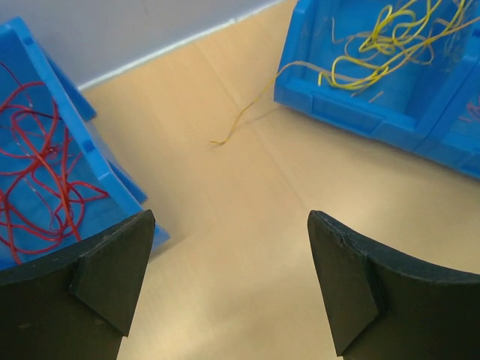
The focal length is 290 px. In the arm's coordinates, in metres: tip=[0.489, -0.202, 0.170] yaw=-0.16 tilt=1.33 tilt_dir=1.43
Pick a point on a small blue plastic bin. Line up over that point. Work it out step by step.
Small blue plastic bin: pixel (121, 184)
Where the gripper would land: (248, 266)
Error right in the image ~ -0.087 m
Error up in the image ~ 0.044 m
Image right, in the arm's axes = (cos(yaw), sin(yaw)) = (cos(-0.16), sin(-0.16)) = (0.987, -0.159)
Image up, in the arm's axes = (-sin(yaw), cos(yaw)) = (0.159, 0.987)
Move = error right * image right + error up * image up = -0.087 * (0.987, -0.159) + 0.044 * (0.159, 0.987) = (-0.079, 0.057) m
Target = tip + move = (0.489, -0.202) + (-0.079, 0.057) = (0.410, -0.145) m
Length of the move = sqrt((-0.079)**2 + 0.057**2) = 0.097 m
Lined up before moving (within 0.02 m)? 0.097 >= 0.02, so no
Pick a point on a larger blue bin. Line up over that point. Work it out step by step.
Larger blue bin: pixel (352, 121)
Where the gripper would land: (248, 266)
Error right in the image ~ 0.111 m
Error up in the image ~ 0.133 m
Image right, in the arm's axes = (cos(yaw), sin(yaw)) = (cos(-0.16), sin(-0.16)) = (0.987, -0.159)
Image up, in the arm's axes = (-sin(yaw), cos(yaw)) = (0.159, 0.987)
Move = error right * image right + error up * image up = 0.111 * (0.987, -0.159) + 0.133 * (0.159, 0.987) = (0.131, 0.114) m
Target = tip + move = (0.489, -0.202) + (0.131, 0.114) = (0.620, -0.088) m
Length of the move = sqrt(0.131**2 + 0.114**2) = 0.174 m
Lined up before moving (within 0.02 m)? 0.174 >= 0.02, so no
